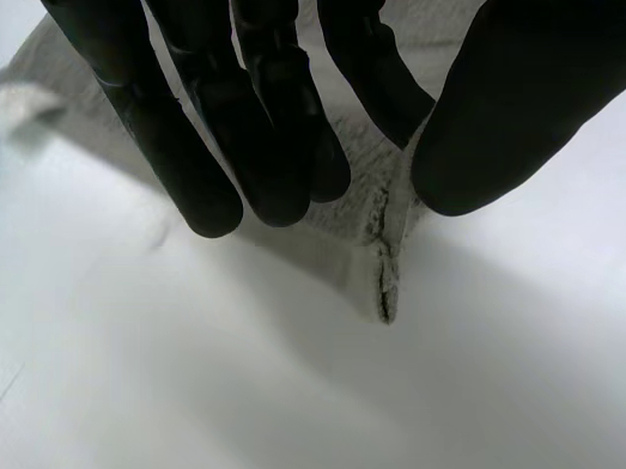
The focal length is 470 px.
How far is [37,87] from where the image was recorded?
0.33m

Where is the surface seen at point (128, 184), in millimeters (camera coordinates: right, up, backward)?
(-108, 29, -280)

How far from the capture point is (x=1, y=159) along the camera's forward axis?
32.5 cm

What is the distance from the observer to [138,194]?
0.28 metres

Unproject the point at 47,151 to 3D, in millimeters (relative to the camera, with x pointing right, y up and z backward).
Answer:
(-173, 54, -311)

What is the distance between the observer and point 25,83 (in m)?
0.34

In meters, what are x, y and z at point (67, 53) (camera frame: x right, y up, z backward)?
(-0.168, 0.125, -0.326)

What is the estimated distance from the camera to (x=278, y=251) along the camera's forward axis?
0.24 m

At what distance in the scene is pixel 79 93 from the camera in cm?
31.1

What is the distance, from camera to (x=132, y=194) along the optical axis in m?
0.28

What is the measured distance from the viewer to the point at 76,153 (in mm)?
301

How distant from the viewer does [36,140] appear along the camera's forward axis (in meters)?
0.32
